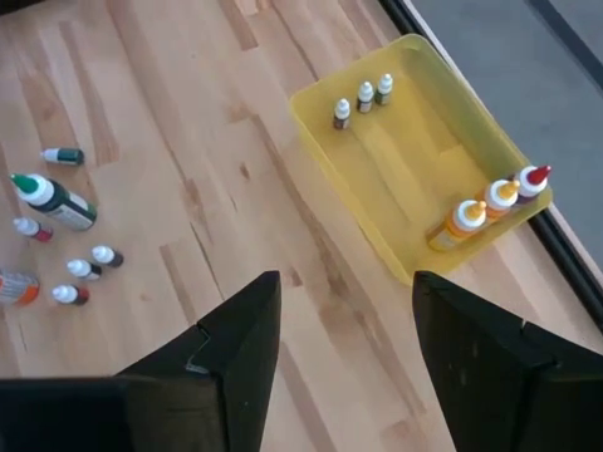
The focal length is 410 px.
**Question:** quick check: pixel (569,252) or pixel (537,152) closer to cam? Reply in plain English.
**Answer:** Pixel (569,252).

**Question:** What's the straight distance from pixel (342,403) over to pixel (429,167)? Reply in plain English.
**Answer:** About 29.1 cm apart.

**Question:** What is the depth value of pixel (457,224)? Reply in plain English.
**Answer:** 38.3 cm from the camera.

